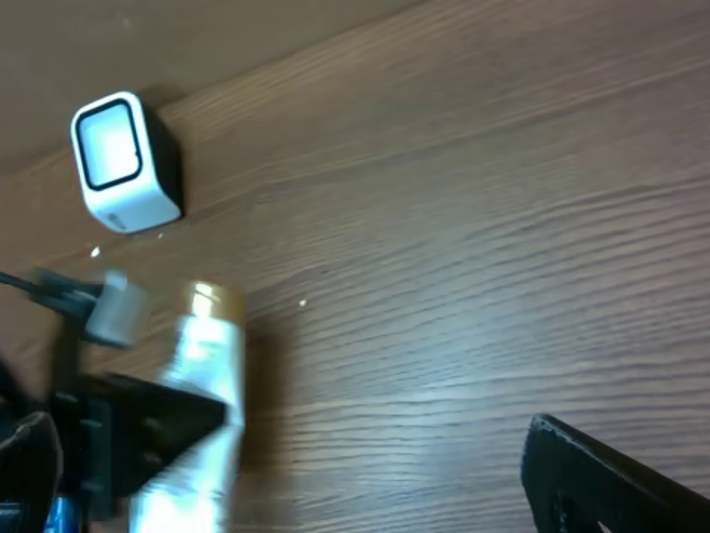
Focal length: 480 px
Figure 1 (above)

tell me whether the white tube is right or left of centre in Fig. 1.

Left

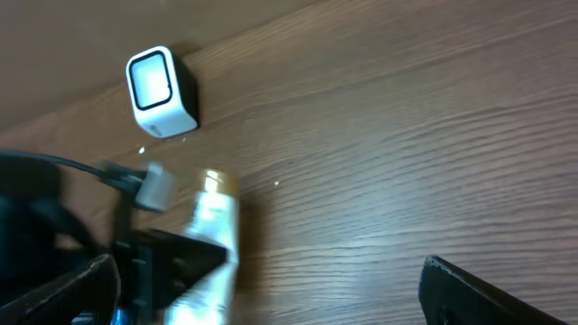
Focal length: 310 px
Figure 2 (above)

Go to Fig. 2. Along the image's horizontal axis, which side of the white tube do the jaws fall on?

Right

